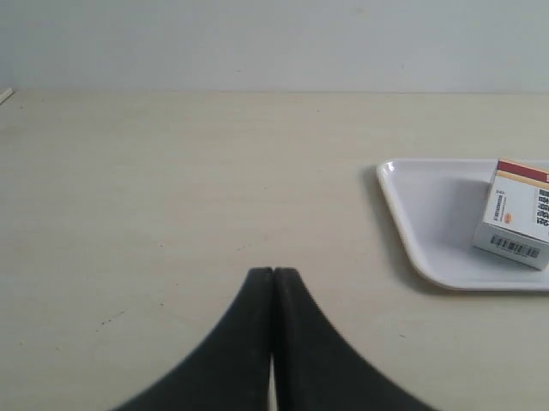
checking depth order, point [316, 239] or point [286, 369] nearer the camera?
Point [286, 369]
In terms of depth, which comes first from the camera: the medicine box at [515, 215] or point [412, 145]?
The medicine box at [515, 215]
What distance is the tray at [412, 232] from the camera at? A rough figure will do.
40 cm
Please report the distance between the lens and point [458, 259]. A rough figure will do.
37 cm
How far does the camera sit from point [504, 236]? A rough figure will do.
36 cm
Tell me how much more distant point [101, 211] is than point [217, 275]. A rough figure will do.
7 cm
